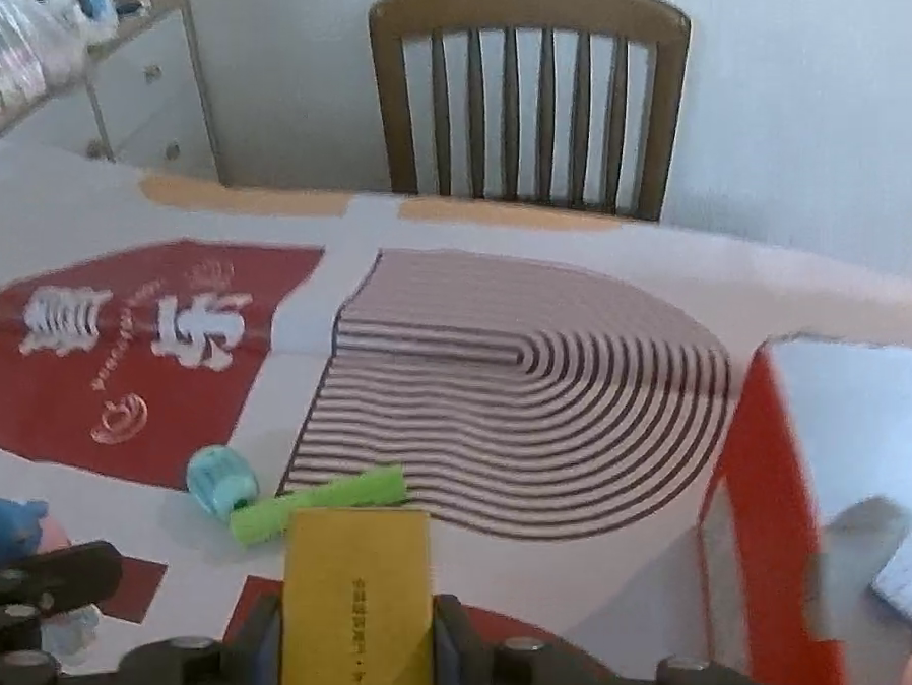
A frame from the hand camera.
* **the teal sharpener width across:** 3.1 cm.
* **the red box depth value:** 23.2 cm.
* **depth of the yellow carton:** 12.5 cm.
